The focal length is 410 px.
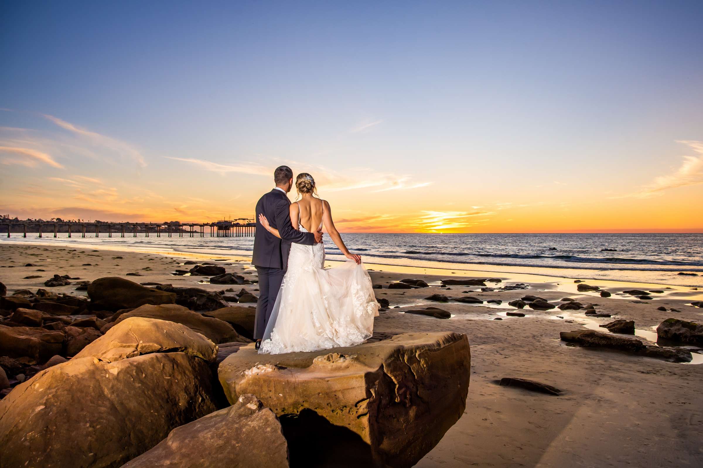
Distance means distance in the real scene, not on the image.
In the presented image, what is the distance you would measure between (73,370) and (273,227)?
285 centimetres

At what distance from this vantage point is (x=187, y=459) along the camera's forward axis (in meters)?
2.92

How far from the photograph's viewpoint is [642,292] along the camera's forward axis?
52.6ft

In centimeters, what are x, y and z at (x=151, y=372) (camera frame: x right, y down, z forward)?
(-195, 135, 399)

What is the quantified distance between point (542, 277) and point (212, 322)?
2071 centimetres

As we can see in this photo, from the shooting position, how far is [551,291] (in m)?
16.9

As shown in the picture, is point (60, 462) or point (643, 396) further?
point (643, 396)

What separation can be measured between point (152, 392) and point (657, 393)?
6446 mm

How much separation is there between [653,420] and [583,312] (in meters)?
7.96

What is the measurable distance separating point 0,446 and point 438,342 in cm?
392

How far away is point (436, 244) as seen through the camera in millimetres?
79938

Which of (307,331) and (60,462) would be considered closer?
(60,462)

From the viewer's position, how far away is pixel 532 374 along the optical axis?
6527mm

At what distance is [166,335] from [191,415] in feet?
3.07

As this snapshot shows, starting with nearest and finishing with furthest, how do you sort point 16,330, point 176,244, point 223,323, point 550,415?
point 550,415
point 16,330
point 223,323
point 176,244

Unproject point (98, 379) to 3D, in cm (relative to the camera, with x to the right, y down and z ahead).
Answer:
(-232, 134, 376)

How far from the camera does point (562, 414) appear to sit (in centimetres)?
506

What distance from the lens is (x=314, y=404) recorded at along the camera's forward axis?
3605 millimetres

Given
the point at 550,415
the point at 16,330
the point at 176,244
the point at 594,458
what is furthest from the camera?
the point at 176,244

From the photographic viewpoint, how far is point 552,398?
5555 millimetres

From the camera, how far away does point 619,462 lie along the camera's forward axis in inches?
155

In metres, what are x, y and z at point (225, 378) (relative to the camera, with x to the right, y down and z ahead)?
(-1.30, 1.49, 4.21)

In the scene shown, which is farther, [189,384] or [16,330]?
[16,330]
